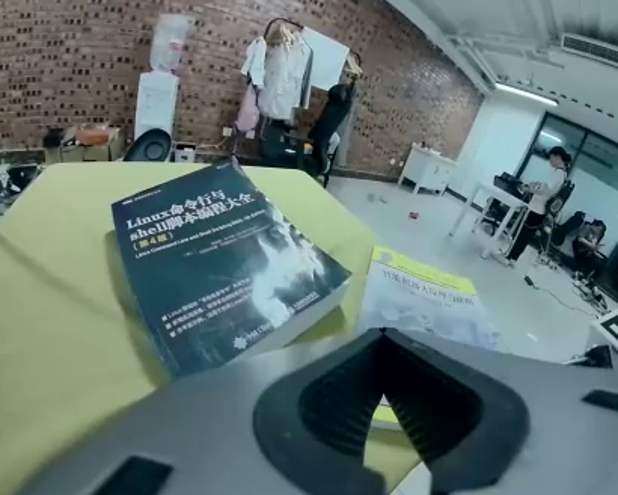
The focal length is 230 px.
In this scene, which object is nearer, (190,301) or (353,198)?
(190,301)

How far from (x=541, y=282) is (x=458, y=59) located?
3.876 metres

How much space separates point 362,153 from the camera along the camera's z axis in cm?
313.2

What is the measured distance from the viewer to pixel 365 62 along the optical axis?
2.277 metres

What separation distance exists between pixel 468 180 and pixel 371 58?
134.04 inches

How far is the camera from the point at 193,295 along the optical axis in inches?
7.76

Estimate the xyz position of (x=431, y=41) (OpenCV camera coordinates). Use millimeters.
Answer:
(1655, -3144, 2265)

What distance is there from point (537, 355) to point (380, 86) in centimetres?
350.1

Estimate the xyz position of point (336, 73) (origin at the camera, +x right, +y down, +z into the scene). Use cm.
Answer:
(18.5, -174.3, 190.8)

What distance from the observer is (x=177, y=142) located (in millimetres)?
2109

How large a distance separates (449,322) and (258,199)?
0.996 ft

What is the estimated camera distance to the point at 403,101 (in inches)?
111.33

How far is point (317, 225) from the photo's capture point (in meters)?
0.417

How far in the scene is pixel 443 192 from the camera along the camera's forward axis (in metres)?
4.146

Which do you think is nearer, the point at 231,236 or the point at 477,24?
the point at 231,236

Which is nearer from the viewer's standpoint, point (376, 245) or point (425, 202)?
point (376, 245)

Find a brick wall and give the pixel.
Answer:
[59, 20]

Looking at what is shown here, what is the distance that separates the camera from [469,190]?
400.1 cm
